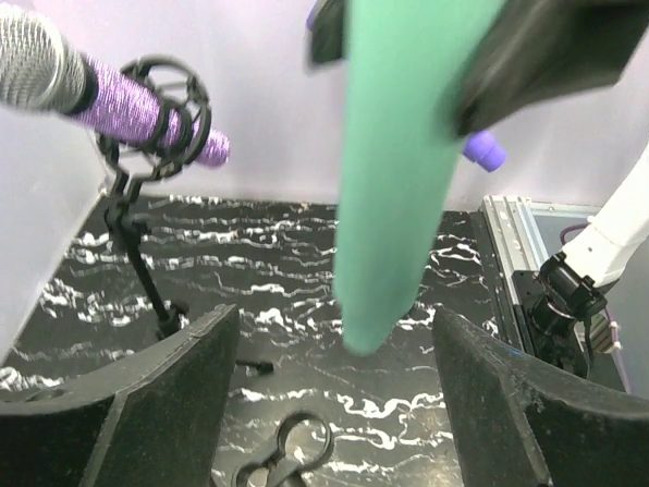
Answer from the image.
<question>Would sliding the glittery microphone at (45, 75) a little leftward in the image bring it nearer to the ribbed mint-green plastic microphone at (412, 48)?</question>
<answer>no</answer>
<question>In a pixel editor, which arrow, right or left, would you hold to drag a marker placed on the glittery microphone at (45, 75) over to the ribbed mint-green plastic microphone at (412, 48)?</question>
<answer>right</answer>
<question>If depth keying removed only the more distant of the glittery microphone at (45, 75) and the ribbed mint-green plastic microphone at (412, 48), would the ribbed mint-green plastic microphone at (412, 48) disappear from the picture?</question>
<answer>no</answer>
